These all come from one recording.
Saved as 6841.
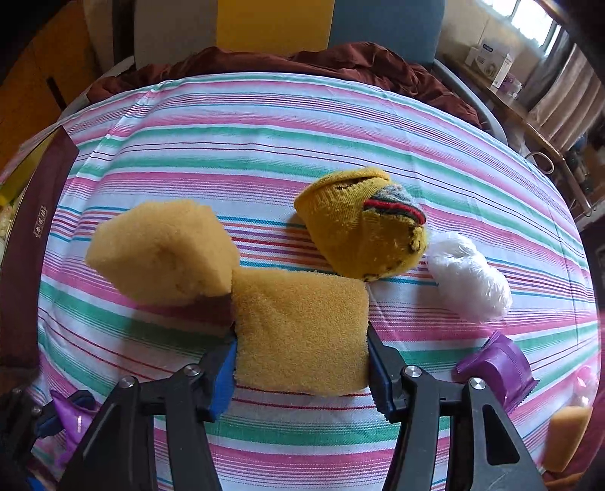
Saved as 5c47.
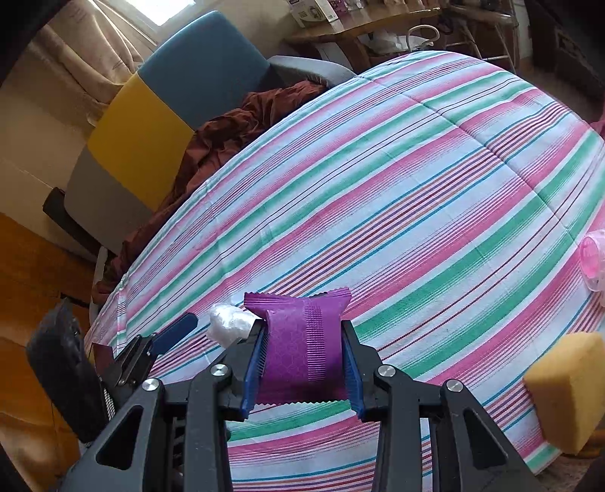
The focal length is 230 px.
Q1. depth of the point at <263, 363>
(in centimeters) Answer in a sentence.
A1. The depth of the point at <263, 363> is 9.2 centimeters.

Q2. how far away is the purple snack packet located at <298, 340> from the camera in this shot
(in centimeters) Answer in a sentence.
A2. The purple snack packet located at <298, 340> lies at roughly 9.7 centimeters from the camera.

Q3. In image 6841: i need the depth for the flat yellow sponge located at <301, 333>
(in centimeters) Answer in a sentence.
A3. The flat yellow sponge located at <301, 333> has a depth from the camera of 9.5 centimeters.

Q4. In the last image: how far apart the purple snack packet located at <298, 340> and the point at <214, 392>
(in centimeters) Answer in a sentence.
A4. As the crow flies, the purple snack packet located at <298, 340> to the point at <214, 392> is 4.5 centimeters.

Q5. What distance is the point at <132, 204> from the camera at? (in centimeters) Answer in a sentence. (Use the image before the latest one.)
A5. The range from the camera to the point at <132, 204> is 14.5 centimeters.

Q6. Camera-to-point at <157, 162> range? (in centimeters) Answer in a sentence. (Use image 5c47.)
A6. Seen from the camera, the point at <157, 162> lies at a depth of 73.2 centimeters.

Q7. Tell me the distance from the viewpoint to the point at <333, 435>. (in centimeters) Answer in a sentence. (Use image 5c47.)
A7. The point at <333, 435> has a depth from the camera of 14.3 centimeters.

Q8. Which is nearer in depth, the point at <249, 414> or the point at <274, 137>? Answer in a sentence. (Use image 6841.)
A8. Measured from the camera, the closer of the point at <249, 414> and the point at <274, 137> is the point at <249, 414>.

